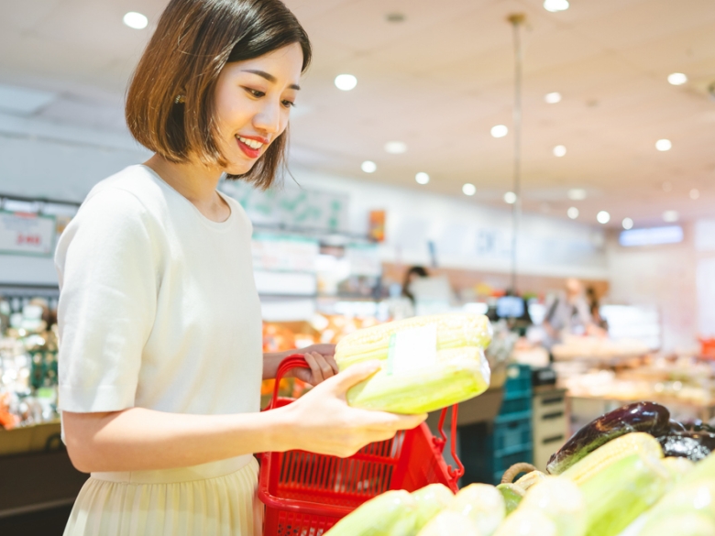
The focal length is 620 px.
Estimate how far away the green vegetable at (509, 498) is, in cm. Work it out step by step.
Endpoints: (499, 484), (510, 513)
Physical size ≈ 5.4 cm
Apparent size = √((510 - 499)² + (513 - 484)²) = 31 px
Distance from the camera = focal length · physical size / apparent size = 620 · 5.4 / 31 = 108.0 cm
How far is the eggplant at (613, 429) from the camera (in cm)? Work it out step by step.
Endpoints: (547, 462), (669, 416)
Physical size ≈ 26.5 cm
Apparent size = √((669 - 547)² + (462 - 416)²) = 130 px
Distance from the camera = focal length · physical size / apparent size = 620 · 26.5 / 130 = 126.4 cm
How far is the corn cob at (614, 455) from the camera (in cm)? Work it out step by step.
Endpoints: (559, 474), (659, 444)
Physical size ≈ 16.6 cm
Apparent size = √((659 - 559)² + (474 - 444)²) = 104 px
Distance from the camera = focal length · physical size / apparent size = 620 · 16.6 / 104 = 99.0 cm
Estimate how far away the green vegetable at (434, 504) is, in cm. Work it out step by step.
Endpoints: (415, 528), (454, 494)
Physical size ≈ 7.4 cm
Apparent size = √((454 - 415)² + (528 - 494)²) = 52 px
Distance from the camera = focal length · physical size / apparent size = 620 · 7.4 / 52 = 88.2 cm
